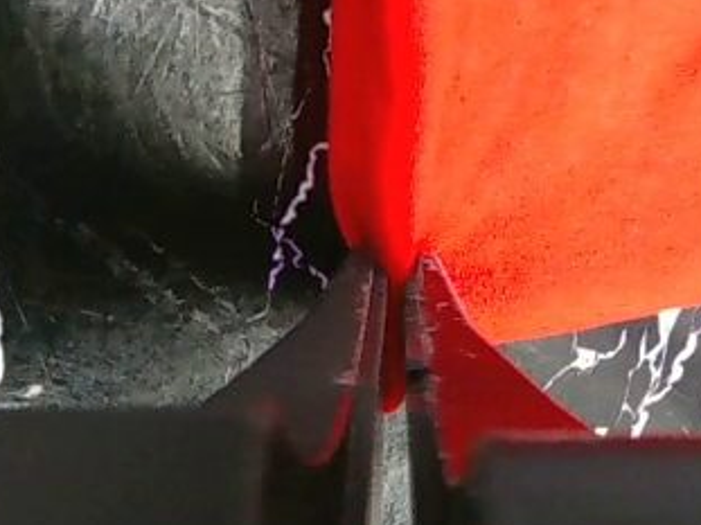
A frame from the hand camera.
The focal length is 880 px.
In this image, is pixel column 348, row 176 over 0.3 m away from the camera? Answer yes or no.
no
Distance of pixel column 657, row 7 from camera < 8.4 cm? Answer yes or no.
no
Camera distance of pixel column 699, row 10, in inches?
Approximately 6.3 in.
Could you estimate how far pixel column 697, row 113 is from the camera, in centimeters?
Approximately 16.9 cm.
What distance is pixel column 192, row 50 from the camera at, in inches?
4.8 in.
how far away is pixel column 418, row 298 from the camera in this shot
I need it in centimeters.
Approximately 12.5 cm.
